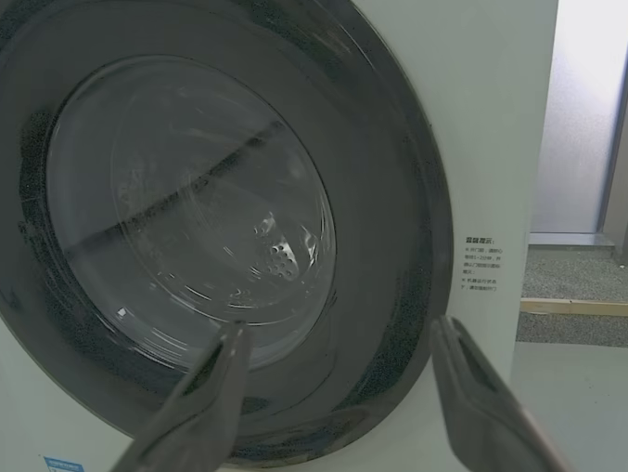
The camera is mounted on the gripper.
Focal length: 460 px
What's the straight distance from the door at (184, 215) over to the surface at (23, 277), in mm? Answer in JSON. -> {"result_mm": 179}
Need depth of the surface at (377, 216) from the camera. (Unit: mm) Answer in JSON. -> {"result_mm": 348}
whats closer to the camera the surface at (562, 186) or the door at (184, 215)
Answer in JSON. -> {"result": "door at (184, 215)"}
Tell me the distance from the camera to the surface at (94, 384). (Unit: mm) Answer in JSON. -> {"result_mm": 488}
